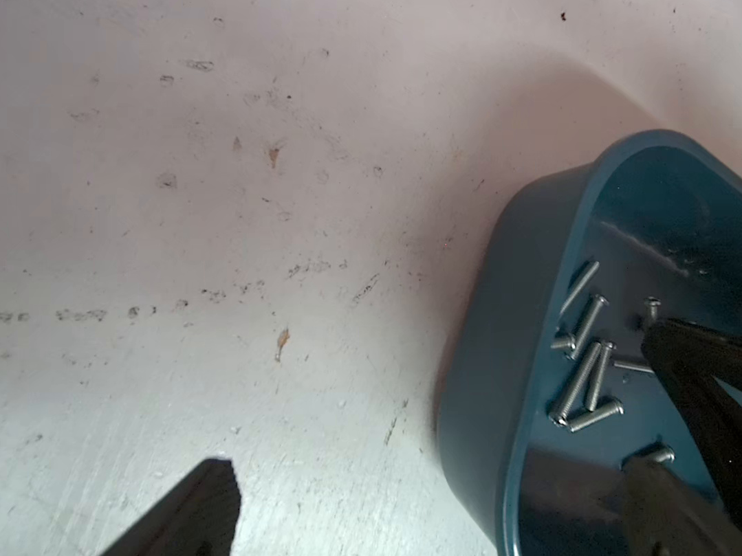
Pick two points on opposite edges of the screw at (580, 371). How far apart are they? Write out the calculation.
Actual size ≈ 4.2 cm
Opposite edges: (555, 423), (595, 343)
Apparent size = √((595 - 555)² + (423 - 343)²) = 89 px
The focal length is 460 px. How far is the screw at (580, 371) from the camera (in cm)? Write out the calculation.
Depth = focal length × actual size / apparent size = 460 × 4.2 / 89 = 21.7 cm
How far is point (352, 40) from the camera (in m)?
0.180
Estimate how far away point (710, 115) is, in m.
0.287
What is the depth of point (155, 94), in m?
0.149
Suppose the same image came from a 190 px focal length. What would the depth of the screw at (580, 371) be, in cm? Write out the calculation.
Depth = focal length × actual size / apparent size = 190 × 4.2 / 89 = 9.0 cm
